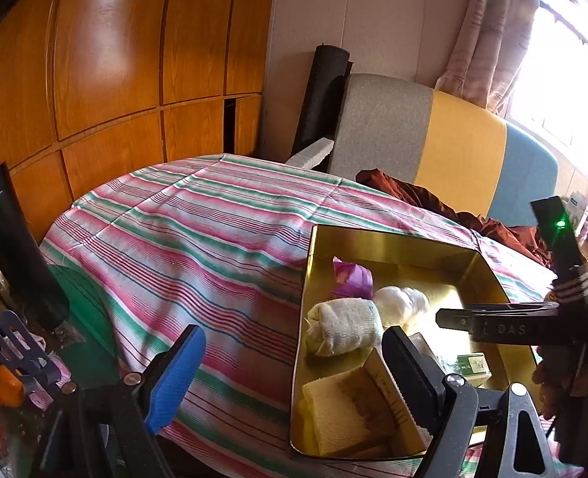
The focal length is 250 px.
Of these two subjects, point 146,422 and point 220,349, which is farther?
point 220,349

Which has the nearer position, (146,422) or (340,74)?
(146,422)

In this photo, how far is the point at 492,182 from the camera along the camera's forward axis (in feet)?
2.643

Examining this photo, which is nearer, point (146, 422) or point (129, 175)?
point (146, 422)

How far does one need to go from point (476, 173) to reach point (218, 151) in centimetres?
115.2

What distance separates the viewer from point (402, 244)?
13.17 inches

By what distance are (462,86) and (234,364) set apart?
53.10 inches

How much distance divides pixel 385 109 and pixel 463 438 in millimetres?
1107

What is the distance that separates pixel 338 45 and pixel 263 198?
3.587ft

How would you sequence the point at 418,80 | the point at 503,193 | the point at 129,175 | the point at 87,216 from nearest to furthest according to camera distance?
1. the point at 87,216
2. the point at 129,175
3. the point at 503,193
4. the point at 418,80

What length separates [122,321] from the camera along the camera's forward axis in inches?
8.46

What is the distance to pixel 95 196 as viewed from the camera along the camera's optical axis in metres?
0.468

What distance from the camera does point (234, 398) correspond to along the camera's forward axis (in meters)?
0.181

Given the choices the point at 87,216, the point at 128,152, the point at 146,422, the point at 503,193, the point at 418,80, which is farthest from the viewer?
the point at 418,80

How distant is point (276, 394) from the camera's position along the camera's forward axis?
0.622 feet

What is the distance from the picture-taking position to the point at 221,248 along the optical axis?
0.353 metres

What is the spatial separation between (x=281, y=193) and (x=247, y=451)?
451 mm

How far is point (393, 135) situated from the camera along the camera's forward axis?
0.922 meters

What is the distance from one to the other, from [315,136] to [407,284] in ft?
3.132

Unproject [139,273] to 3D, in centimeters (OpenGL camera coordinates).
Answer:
(-21.0, -4.4, -29.0)

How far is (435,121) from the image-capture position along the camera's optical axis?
836mm

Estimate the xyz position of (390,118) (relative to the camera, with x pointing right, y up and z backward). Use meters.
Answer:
(0.401, 0.510, -0.905)

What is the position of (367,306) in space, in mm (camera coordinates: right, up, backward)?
(73, -66, -233)
